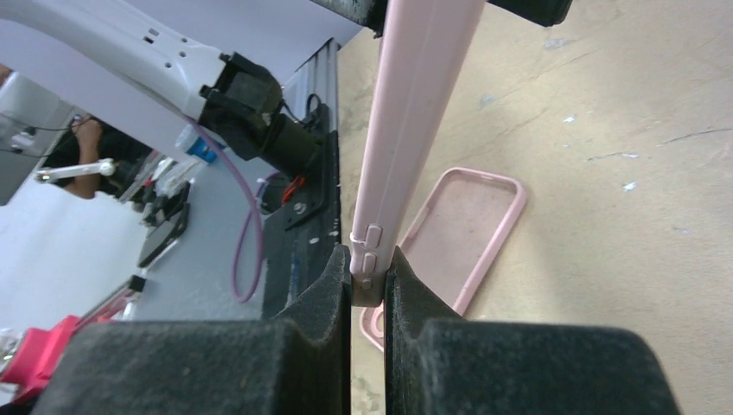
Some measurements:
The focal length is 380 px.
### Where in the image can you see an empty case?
<462, 229>

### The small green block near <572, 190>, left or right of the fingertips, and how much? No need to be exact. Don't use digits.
not visible

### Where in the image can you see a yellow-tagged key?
no yellow-tagged key in this image

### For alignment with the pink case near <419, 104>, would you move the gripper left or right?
right

